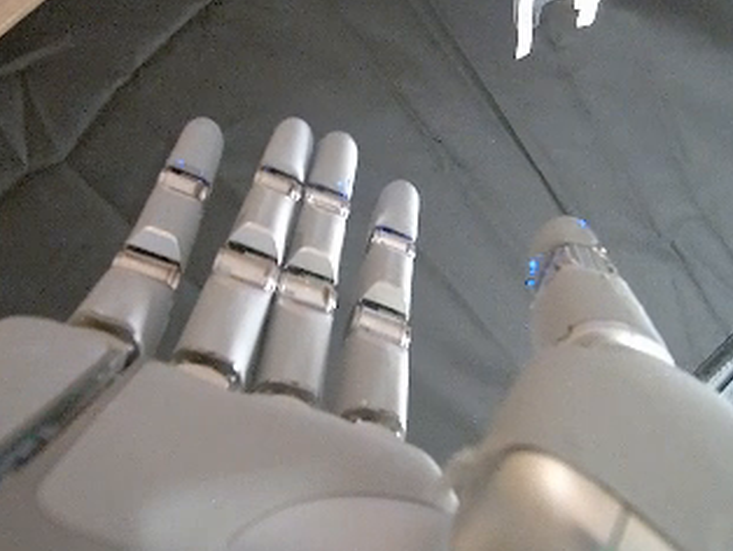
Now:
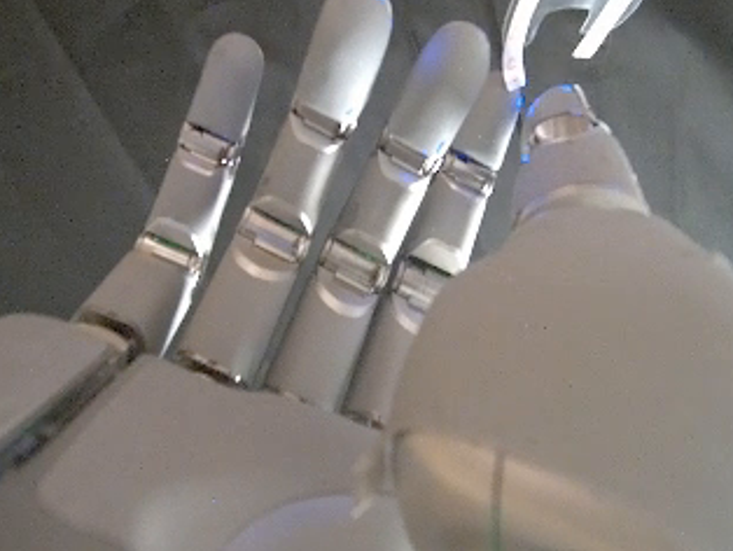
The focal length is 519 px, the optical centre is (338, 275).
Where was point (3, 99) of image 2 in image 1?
[72, 266]
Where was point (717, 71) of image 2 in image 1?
[667, 31]
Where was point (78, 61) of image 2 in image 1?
[127, 214]
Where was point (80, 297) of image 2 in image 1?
hidden
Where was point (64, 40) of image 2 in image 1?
[112, 200]
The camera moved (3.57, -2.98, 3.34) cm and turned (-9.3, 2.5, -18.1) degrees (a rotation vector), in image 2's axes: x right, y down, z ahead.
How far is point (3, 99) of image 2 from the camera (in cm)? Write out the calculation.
Match in image 1: (72, 266)
Lens distortion: small, but non-square pixels can throw off triangulation
Depth ≈ 44.1 cm
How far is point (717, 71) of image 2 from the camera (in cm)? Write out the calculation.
Match in image 1: (667, 31)
Lens distortion: small, but non-square pixels can throw off triangulation
Depth ≈ 57.5 cm
